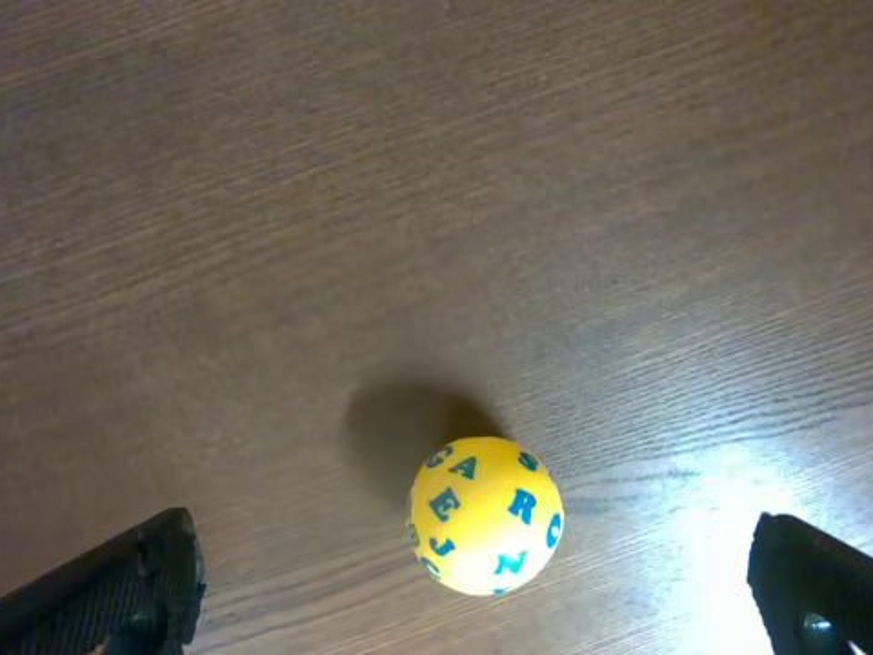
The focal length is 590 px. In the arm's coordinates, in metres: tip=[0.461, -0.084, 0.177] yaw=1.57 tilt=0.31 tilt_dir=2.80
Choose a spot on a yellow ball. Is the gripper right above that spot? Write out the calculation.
Yellow ball: pixel (484, 510)
Going straight down, the gripper lands at: (441, 347)
Error right in the picture ~ 0.015 m
Error up in the picture ~ -0.053 m
Picture right, in the arm's axes = (cos(yaw), sin(yaw)) = (cos(1.57), sin(1.57)) = (0.001, 1.000)
Picture up, in the arm's axes = (-sin(yaw), cos(yaw)) = (-1.000, 0.001)
Move = error right * picture right + error up * picture up = 0.015 * (0.001, 1.000) + (-0.053) * (-1.000, 0.001) = (0.053, 0.015) m
Goal = tip + move = (0.461, -0.084) + (0.053, 0.015) = (0.514, -0.069) m
Distance to move = sqrt(0.053**2 + 0.015**2) = 0.055 m
Lined up (within 0.02 m)? 0.055 >= 0.02, so no
